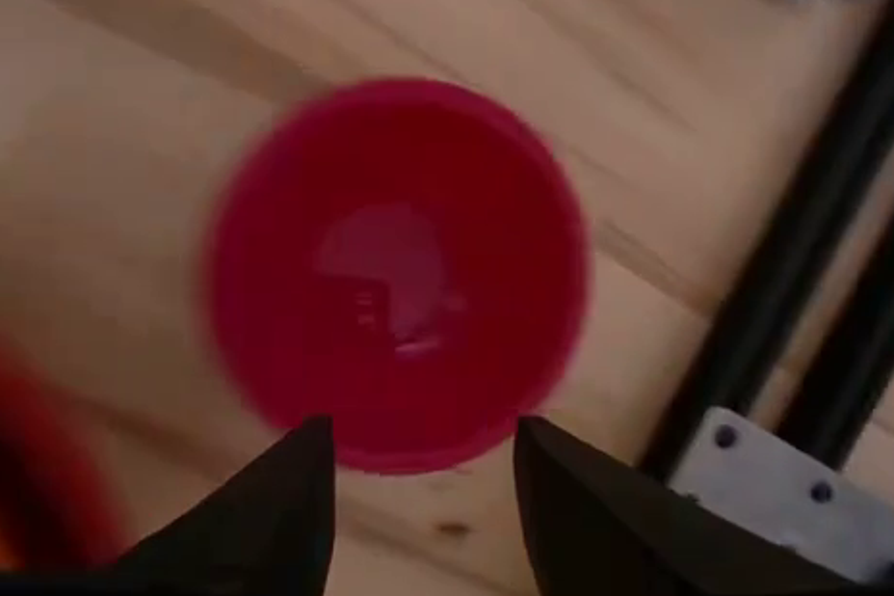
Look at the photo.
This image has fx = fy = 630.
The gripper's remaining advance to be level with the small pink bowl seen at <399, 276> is 10.5 cm.
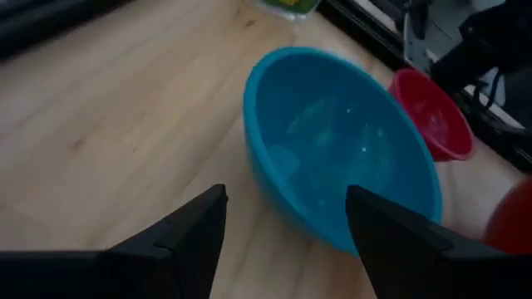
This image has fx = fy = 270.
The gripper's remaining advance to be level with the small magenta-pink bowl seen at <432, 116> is 21.3 cm.
